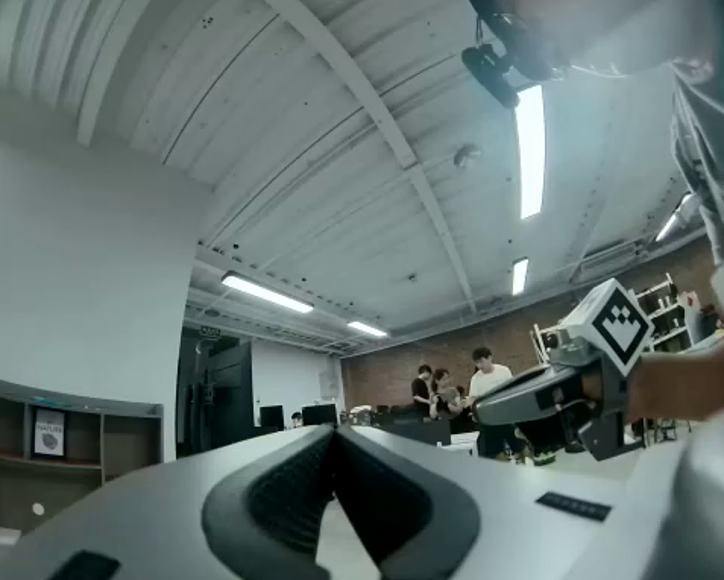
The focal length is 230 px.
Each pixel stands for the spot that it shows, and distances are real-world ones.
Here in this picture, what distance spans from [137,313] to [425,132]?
219.9 cm

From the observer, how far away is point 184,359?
277.3cm

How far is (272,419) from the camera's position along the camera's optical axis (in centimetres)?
312.9

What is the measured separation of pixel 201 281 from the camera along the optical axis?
255.7 centimetres

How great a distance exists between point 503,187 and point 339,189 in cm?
165.7

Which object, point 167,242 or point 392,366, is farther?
point 392,366

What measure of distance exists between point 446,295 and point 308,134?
3664 mm

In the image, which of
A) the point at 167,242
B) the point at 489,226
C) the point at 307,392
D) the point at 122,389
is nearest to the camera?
the point at 122,389

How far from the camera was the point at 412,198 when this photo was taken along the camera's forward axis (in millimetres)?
2162

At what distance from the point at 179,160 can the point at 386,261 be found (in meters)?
2.478

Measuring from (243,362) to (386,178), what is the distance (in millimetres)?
1810

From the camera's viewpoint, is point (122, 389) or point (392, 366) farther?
point (392, 366)

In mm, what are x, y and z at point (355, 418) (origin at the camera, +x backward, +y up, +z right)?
(-2568, -1582, -45)

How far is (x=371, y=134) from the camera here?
154.7cm

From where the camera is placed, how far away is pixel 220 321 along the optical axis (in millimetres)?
3330

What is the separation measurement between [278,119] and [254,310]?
8.831ft

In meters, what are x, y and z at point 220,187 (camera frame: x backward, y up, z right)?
(-1.602, 0.872, -1.117)

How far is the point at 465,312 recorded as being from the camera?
495.2 cm

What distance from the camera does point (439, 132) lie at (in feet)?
5.233

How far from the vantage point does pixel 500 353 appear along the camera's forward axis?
14.503 ft

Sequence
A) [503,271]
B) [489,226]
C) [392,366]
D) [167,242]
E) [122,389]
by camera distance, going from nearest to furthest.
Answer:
[122,389]
[167,242]
[489,226]
[503,271]
[392,366]

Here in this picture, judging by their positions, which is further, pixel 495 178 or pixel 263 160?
pixel 495 178

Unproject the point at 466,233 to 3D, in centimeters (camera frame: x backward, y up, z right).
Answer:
(-273.4, 70.7, 128.1)
